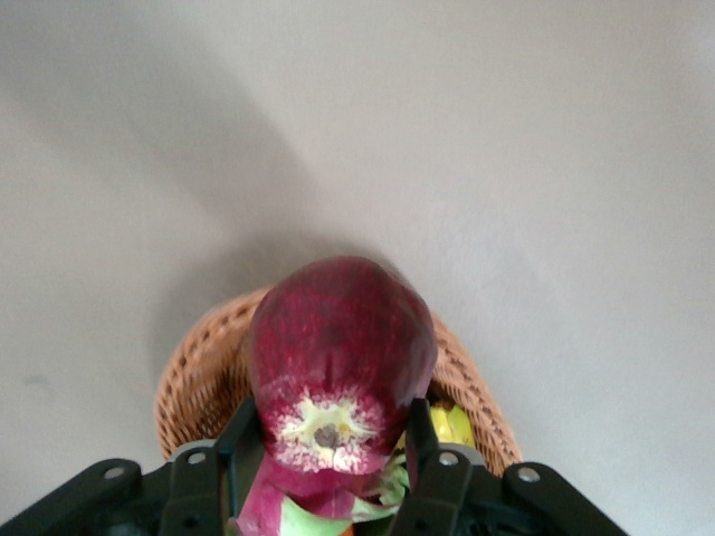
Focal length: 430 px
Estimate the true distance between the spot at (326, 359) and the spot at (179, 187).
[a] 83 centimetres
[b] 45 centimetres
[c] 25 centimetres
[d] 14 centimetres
c
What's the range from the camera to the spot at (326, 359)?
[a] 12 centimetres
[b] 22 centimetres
a
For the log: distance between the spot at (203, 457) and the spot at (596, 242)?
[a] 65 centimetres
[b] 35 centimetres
b
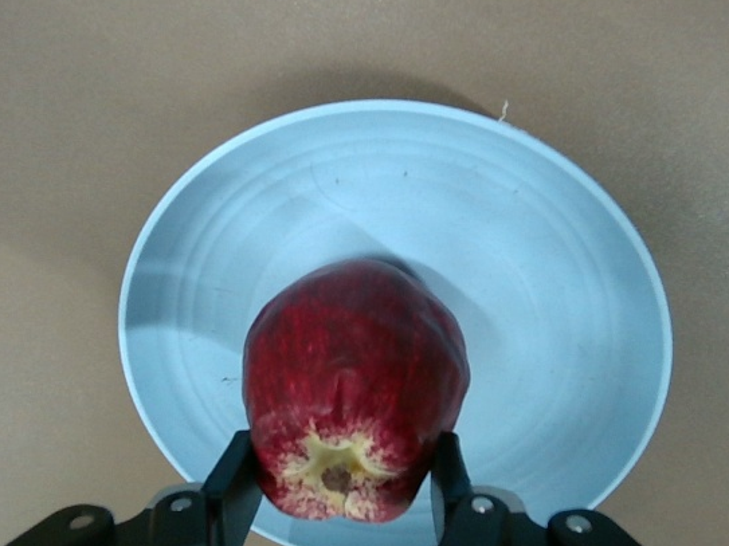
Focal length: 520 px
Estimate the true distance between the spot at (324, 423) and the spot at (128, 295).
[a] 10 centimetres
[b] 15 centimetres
a
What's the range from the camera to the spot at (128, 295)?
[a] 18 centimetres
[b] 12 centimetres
a
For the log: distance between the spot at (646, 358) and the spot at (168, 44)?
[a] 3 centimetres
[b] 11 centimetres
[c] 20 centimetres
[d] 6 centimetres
c
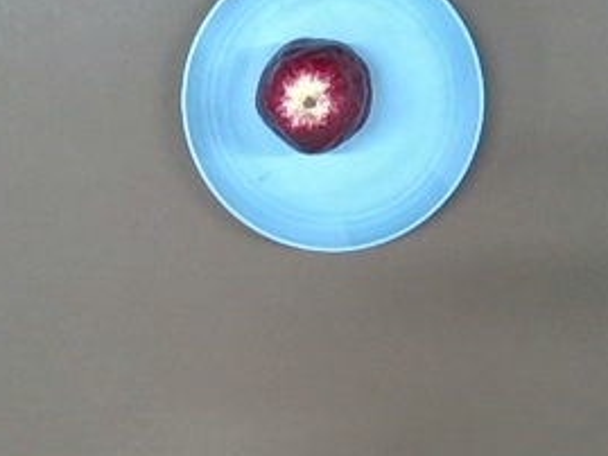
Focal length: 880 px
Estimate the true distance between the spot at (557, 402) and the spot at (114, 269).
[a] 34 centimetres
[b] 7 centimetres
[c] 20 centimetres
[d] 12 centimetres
a
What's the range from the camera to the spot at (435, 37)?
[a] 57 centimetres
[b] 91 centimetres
a
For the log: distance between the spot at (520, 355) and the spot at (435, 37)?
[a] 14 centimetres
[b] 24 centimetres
b
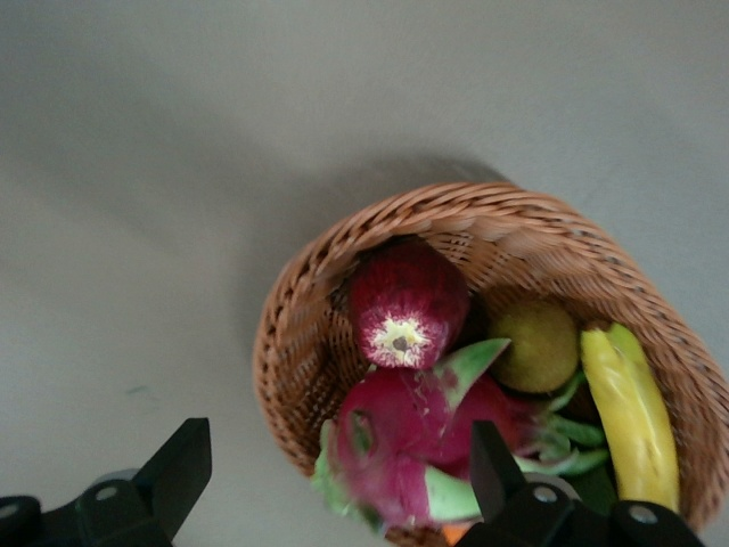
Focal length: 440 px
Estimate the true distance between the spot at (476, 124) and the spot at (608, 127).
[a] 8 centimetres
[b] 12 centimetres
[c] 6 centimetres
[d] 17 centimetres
a
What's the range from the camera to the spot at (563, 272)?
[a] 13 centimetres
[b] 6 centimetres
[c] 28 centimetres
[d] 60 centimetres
c
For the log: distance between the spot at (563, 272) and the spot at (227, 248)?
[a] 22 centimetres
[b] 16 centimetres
a
